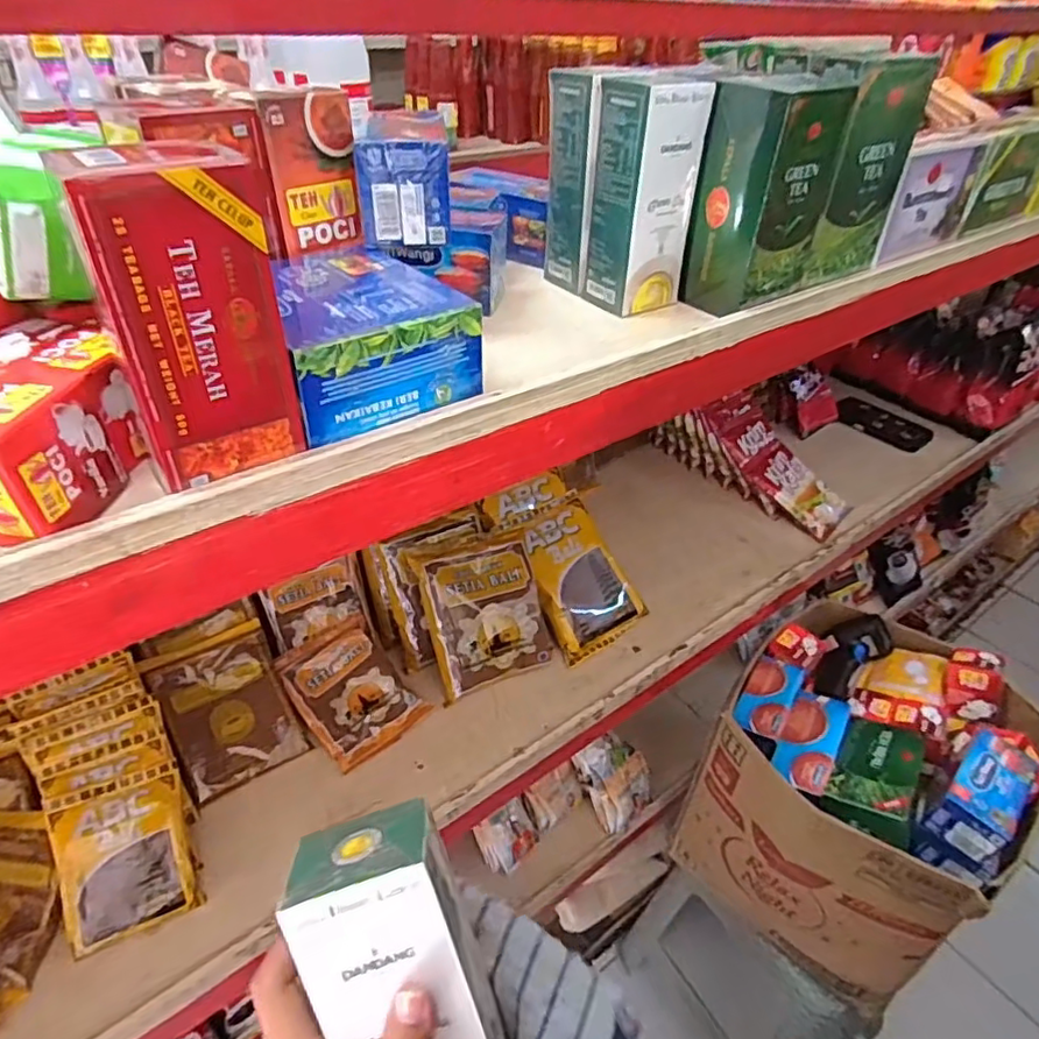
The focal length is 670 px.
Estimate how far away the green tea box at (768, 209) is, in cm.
49.5
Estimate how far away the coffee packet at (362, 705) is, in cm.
68.2
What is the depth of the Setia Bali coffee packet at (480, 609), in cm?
72.4
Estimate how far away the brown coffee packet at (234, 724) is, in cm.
63.9
